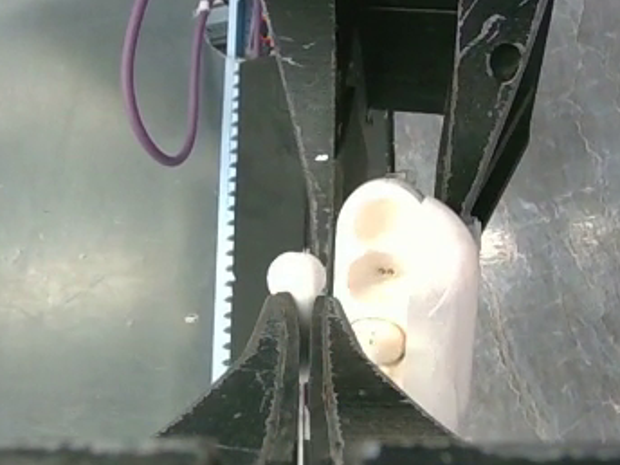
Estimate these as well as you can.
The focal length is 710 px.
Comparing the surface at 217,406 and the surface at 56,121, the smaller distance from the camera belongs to the surface at 217,406.
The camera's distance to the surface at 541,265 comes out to 42.4 centimeters.
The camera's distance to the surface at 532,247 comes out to 42.9 centimeters.
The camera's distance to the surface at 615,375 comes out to 39.5 centimeters.
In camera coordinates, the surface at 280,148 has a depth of 50.5 centimeters.
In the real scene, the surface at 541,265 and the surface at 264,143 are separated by 21.2 centimeters, point to point.
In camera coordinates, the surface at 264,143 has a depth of 51.2 centimeters.
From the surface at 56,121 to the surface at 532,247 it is 39.9 centimeters.
